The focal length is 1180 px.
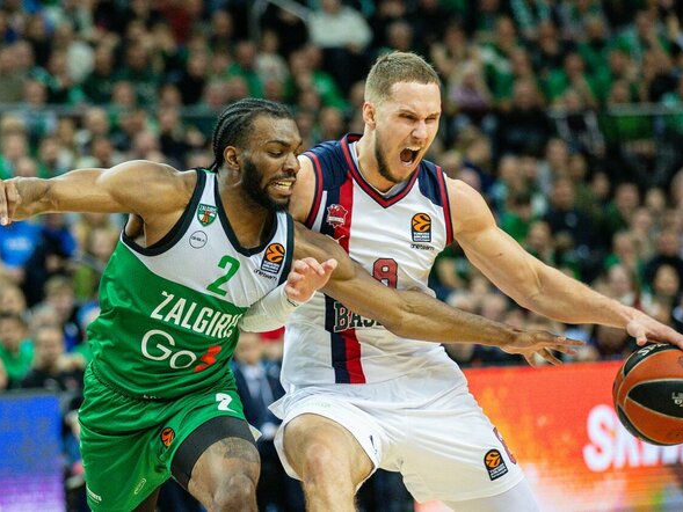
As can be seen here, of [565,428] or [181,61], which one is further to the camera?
[181,61]

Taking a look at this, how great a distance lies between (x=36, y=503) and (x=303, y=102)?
6.33m

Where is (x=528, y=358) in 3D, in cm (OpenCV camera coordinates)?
(94, 51, 592)

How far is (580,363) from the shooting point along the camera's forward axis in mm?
9970

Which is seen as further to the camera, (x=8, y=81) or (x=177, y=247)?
(x=8, y=81)

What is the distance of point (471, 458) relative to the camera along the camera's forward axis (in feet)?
19.2

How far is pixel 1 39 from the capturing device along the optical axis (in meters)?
12.7

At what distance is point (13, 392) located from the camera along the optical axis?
28.2 feet

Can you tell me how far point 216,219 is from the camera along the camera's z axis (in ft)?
17.9

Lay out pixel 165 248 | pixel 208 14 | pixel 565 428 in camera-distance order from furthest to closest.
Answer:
pixel 208 14, pixel 565 428, pixel 165 248

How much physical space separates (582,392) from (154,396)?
4.93 m

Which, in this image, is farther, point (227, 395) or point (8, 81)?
point (8, 81)

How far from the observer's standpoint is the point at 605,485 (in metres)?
9.63

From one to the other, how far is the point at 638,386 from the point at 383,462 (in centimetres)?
131

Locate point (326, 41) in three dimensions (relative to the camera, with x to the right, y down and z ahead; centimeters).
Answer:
(-19, -275, 1512)

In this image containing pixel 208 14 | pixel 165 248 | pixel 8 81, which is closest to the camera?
pixel 165 248

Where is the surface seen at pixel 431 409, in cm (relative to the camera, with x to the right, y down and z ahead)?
(45, 76, 588)

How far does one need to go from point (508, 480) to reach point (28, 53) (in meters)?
8.29

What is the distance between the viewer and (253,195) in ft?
17.9

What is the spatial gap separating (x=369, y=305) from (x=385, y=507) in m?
4.43

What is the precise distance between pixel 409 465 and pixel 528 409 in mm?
3769

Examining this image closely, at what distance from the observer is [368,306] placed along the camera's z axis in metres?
5.59

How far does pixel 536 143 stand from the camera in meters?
14.5
